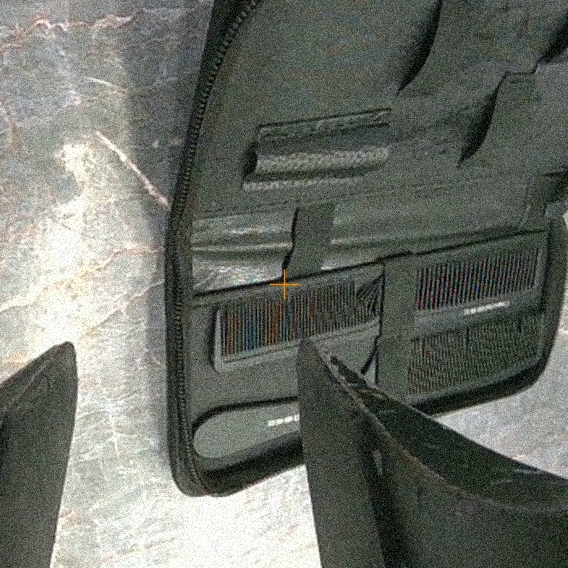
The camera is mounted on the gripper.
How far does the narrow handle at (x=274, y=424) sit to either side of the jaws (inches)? Right by 1.4 inches
